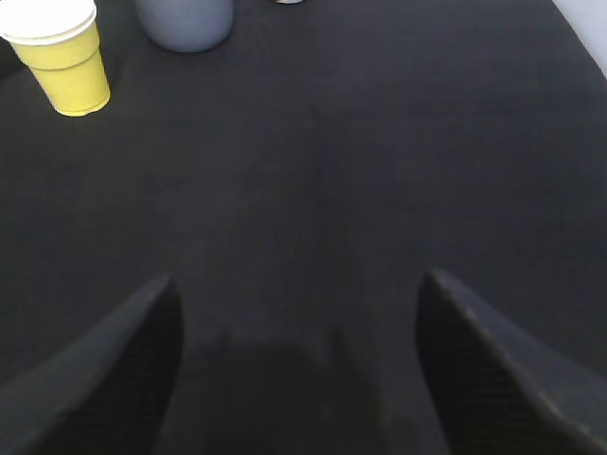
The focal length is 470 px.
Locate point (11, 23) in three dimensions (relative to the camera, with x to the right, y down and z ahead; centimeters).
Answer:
(-20.0, -14.0, 32.2)

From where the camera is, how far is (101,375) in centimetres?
7.6

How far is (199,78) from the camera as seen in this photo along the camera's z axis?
0.414 metres

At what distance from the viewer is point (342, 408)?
251 millimetres

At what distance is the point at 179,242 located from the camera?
31.4 cm

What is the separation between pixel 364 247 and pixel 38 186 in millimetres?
238

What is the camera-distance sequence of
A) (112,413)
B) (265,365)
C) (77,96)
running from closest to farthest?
1. (112,413)
2. (265,365)
3. (77,96)

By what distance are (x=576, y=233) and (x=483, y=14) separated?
0.262 m

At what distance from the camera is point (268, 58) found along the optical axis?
42.9 centimetres

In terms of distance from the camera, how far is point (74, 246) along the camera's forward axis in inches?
12.36

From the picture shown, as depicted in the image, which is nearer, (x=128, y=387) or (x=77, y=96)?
(x=128, y=387)

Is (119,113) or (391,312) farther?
(119,113)

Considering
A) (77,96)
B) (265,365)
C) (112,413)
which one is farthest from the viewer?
(77,96)

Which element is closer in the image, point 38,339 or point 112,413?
point 112,413

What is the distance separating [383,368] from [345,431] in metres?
0.039

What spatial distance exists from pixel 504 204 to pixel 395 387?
151mm

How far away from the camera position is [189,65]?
0.426 meters

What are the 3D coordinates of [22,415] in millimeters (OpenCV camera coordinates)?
(-38, 26, 66)

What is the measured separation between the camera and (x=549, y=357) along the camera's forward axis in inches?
3.05

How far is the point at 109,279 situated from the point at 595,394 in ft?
0.924

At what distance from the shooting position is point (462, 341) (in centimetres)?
9.1

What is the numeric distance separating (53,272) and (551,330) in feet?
0.988

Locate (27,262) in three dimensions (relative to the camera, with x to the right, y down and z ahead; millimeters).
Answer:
(-176, 22, 308)
